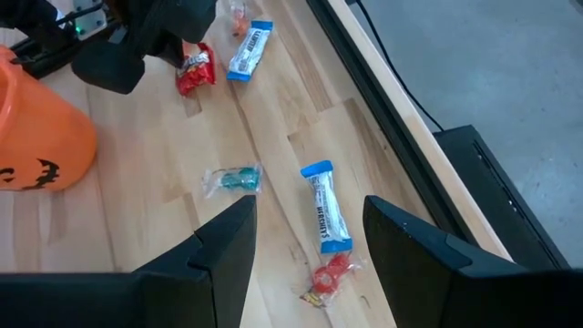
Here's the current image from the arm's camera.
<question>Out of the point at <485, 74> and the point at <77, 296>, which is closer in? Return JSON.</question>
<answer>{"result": "point at <77, 296>"}</answer>
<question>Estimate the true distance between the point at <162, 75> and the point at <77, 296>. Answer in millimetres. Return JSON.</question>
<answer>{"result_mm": 437}</answer>
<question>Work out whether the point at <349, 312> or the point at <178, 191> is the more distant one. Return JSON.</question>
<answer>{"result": "point at <178, 191>"}</answer>
